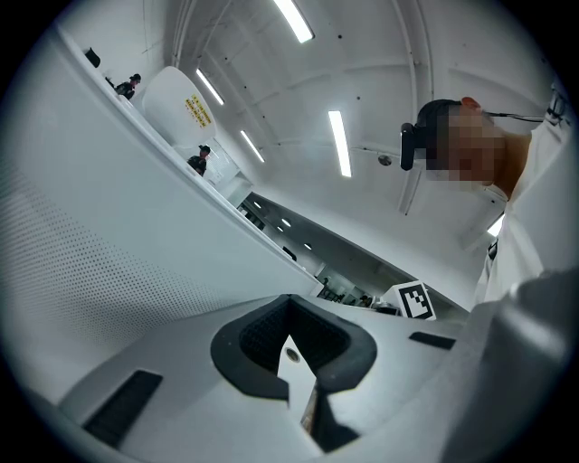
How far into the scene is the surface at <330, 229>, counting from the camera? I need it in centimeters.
346.7 centimeters

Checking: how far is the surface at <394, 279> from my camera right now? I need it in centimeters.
440.0 centimeters

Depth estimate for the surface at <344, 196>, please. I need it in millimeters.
3664 millimeters

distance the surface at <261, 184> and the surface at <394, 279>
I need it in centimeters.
675.0 centimeters

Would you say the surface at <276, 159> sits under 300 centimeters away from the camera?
No

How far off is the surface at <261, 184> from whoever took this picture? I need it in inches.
223.4 inches

